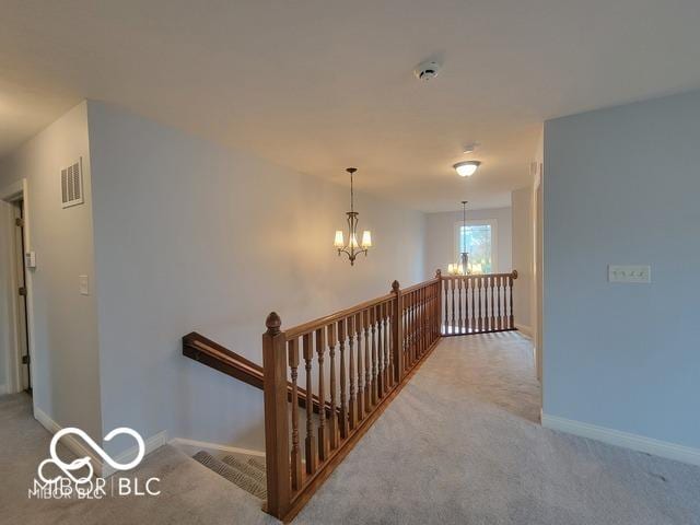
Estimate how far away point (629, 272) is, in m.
2.082
